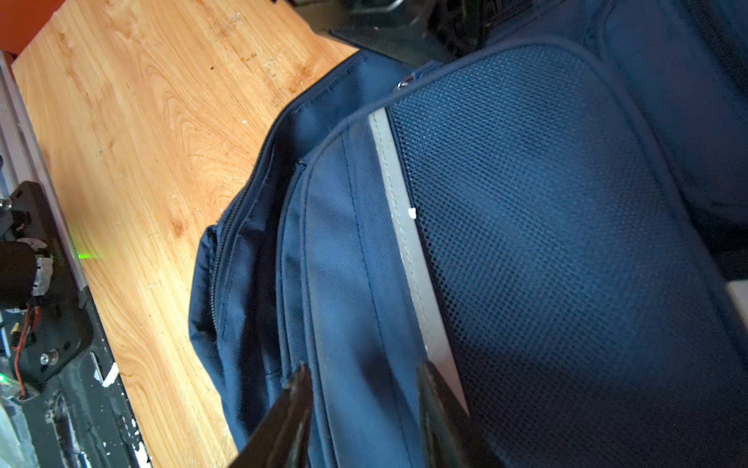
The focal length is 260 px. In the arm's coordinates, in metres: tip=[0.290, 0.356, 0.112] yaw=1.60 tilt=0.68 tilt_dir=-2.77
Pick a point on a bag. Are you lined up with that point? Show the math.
Bag: at (494, 220)
Where the gripper would land if lowered vertically: (372, 362)
Offset right in the picture ≈ 0.049 m
Offset up in the picture ≈ 0.052 m
Picture right, in the arm's axes = (cos(yaw), sin(yaw)) = (cos(1.60), sin(1.60)) = (-0.029, 1.000)
Picture up, in the arm's axes = (-sin(yaw), cos(yaw)) = (-1.000, -0.029)
Move = offset right × picture right + offset up × picture up = 0.049 × (-0.029, 1.000) + 0.052 × (-1.000, -0.029) = (-0.053, 0.047) m
New position = tip + move = (0.290, 0.356) + (-0.053, 0.047) = (0.237, 0.403) m
Length of the move = √((-0.053)² + 0.047²) = 0.071 m
Lined up (within 0.02 m)? 0.071 ≥ 0.02, so no
